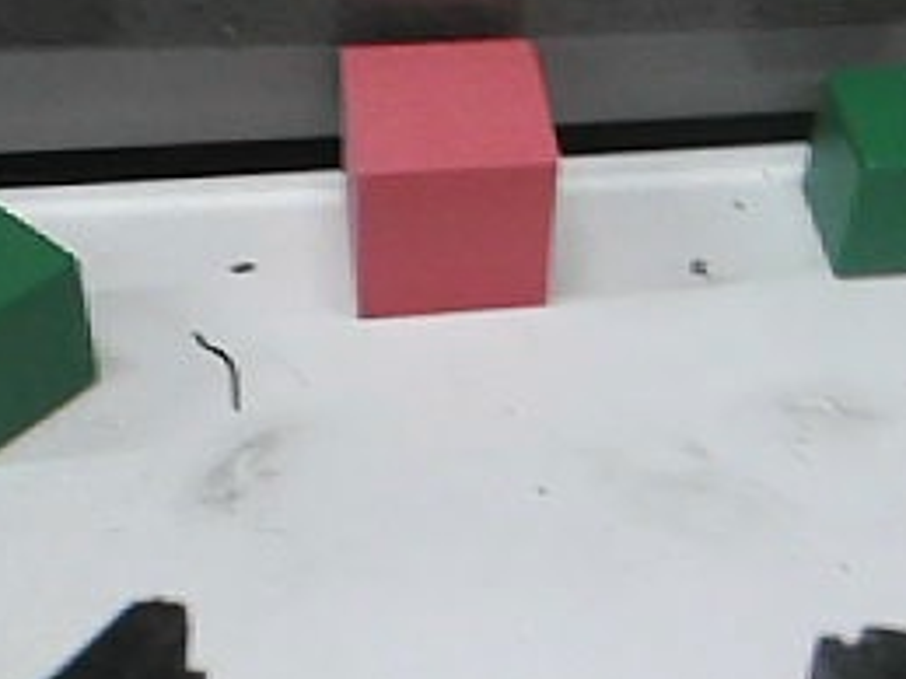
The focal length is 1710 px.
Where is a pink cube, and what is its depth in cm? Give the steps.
Pixel: (449, 124)
Opposite edges: (444, 44), (462, 310)
Apparent size = √((462 − 444)² + (310 − 44)²) = 267 px
Physical size ≈ 8.0 cm
Depth = focal length × physical size / apparent size = 1710 × 8.0 / 267 = 51.2 cm
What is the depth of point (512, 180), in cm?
48.9
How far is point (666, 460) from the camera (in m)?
0.492
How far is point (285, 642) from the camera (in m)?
0.441
